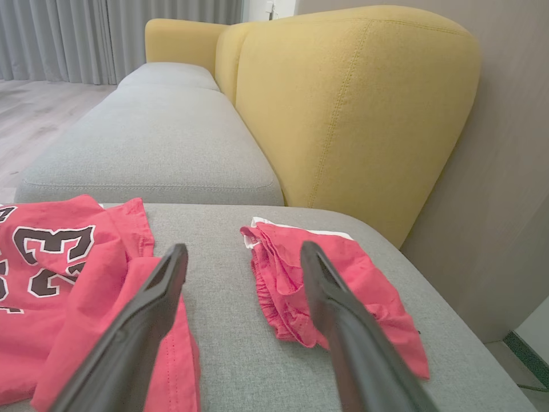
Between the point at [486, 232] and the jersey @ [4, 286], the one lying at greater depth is the point at [486, 232].
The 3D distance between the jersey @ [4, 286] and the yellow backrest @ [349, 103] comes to 21 inches.
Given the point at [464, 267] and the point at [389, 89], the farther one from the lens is the point at [464, 267].
